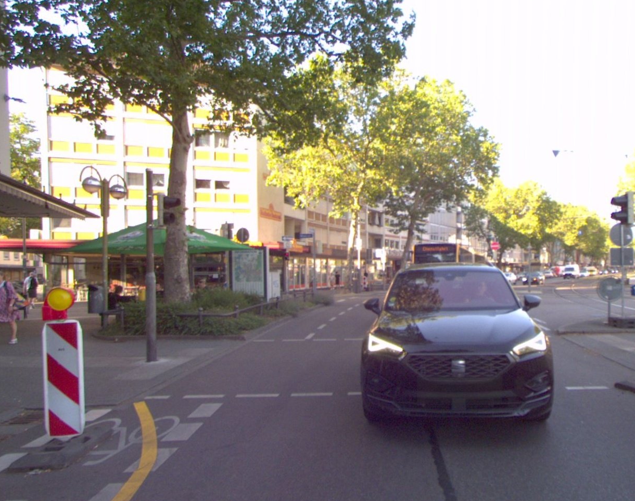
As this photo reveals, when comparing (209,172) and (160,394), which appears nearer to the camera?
(160,394)

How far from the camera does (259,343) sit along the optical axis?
11.4m

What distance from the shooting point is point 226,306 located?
13.1 m

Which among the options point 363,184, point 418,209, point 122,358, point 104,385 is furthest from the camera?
point 418,209

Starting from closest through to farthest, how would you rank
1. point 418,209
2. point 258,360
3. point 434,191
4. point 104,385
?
point 104,385 < point 258,360 < point 434,191 < point 418,209

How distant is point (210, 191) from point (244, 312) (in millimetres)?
21782

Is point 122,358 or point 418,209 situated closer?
point 122,358

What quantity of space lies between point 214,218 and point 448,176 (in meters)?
20.8

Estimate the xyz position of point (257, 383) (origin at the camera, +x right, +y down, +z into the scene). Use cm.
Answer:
(-86, 204, 733)

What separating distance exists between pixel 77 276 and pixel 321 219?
20.3 m

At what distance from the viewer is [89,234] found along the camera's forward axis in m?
32.4

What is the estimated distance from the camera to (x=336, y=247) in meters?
48.4

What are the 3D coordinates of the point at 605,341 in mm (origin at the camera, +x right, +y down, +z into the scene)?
(6397, 1998, 9552)

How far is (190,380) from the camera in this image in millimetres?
7880

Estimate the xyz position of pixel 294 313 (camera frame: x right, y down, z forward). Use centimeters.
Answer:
(-68, 214, 1611)

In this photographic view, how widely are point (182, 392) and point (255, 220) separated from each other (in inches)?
1082

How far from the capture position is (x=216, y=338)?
11.2 metres

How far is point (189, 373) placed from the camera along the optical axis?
8.34 meters

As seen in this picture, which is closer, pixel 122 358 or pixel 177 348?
pixel 122 358

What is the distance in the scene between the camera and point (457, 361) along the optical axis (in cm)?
382

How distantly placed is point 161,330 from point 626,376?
9.59 metres

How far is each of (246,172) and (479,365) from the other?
31701mm

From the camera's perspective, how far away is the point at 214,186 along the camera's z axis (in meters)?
33.8
